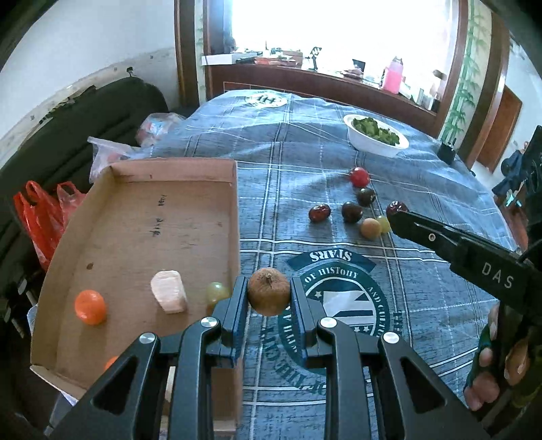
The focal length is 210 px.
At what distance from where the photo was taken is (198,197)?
265 mm

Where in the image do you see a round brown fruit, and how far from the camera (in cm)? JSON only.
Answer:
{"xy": [268, 291], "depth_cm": 10.5}

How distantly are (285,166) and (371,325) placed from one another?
0.26 meters

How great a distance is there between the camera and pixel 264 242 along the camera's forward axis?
0.762 ft

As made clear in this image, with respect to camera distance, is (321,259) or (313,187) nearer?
(321,259)

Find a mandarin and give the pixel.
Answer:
(90, 307)

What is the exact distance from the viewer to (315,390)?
135 millimetres

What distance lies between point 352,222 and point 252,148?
21.0 centimetres

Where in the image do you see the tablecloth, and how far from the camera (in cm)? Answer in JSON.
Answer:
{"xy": [423, 288], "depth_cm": 19.8}

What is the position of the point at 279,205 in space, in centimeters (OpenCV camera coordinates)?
(1.4, -3.0, 26.9)

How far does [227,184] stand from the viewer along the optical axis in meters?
0.29

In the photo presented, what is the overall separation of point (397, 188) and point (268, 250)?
0.872 feet

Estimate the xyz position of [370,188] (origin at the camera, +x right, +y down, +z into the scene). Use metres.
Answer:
(0.166, -0.067, 0.310)

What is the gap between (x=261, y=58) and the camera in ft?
2.47

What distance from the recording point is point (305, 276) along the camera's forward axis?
20.8cm

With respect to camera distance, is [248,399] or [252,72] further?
[252,72]

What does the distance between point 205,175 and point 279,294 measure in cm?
23.1

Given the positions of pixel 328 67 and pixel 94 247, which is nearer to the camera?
pixel 94 247

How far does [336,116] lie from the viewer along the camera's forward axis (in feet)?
1.70

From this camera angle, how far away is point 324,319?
80 millimetres

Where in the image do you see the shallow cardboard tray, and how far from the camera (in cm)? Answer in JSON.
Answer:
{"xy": [142, 217], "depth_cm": 23.1}
